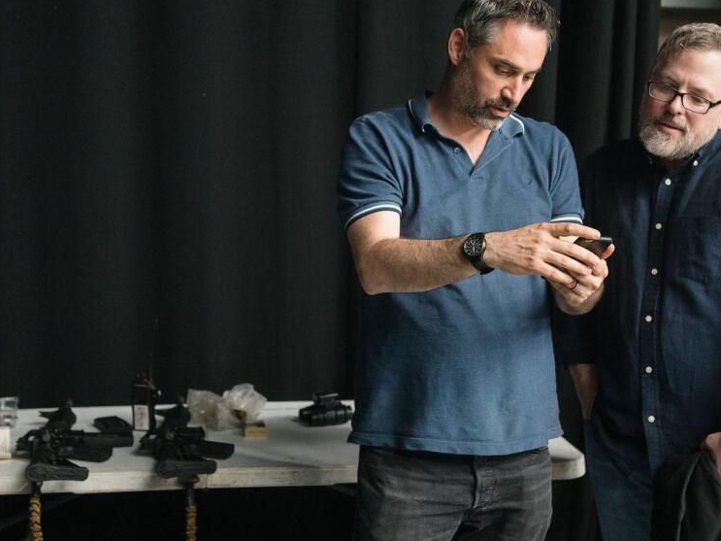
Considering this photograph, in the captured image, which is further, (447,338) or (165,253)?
(165,253)

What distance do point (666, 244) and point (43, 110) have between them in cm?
207

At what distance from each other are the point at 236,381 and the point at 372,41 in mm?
1180

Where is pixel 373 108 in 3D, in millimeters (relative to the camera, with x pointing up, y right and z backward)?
(519, 41, -3398)

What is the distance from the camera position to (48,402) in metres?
3.38

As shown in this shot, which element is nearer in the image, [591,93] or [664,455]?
[664,455]

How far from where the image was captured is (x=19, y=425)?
281cm

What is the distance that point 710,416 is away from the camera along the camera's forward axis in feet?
6.53

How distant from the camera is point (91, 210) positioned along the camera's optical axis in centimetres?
334

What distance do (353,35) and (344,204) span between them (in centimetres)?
166

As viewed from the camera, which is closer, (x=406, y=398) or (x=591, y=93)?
(x=406, y=398)

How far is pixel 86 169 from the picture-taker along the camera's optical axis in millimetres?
3333

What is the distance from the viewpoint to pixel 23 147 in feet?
10.8

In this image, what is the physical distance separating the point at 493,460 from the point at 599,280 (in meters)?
0.39

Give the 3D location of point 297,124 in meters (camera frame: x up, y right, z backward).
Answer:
(0.47, -0.20, -3.43)

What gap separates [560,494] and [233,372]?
3.80 feet

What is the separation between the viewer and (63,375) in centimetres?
338

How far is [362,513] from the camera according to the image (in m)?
1.99

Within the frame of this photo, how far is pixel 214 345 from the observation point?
343 cm

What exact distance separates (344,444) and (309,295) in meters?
0.91

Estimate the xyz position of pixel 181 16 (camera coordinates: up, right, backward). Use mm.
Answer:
(802, -563, -3359)
